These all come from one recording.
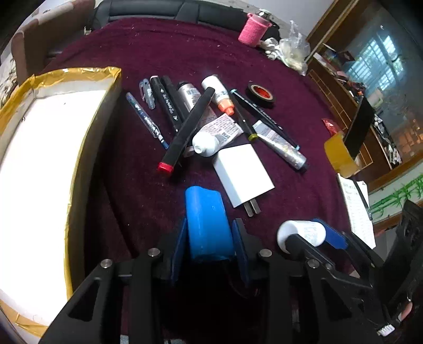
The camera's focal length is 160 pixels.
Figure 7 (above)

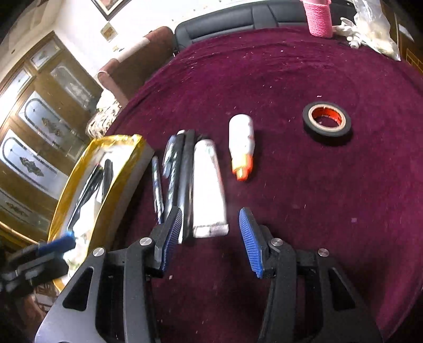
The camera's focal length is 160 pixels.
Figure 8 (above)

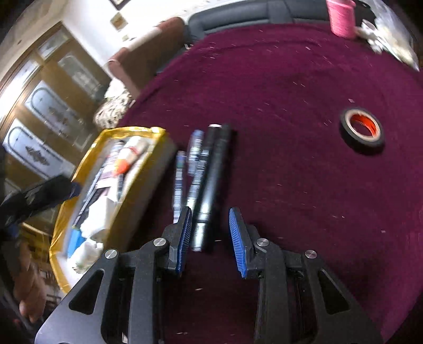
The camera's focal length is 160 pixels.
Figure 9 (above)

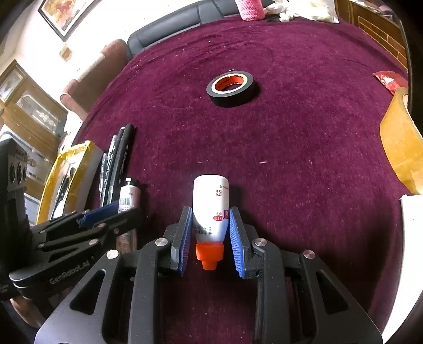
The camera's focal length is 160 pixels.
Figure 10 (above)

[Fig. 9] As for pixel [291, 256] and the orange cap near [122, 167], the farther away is the orange cap near [122, 167].
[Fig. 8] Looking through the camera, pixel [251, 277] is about 11 cm away.
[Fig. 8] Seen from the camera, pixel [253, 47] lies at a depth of 32 cm.
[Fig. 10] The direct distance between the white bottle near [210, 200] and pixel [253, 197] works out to 4 cm.
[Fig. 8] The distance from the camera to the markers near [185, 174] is 17 cm.
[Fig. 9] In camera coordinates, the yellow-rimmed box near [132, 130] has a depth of 23 cm.
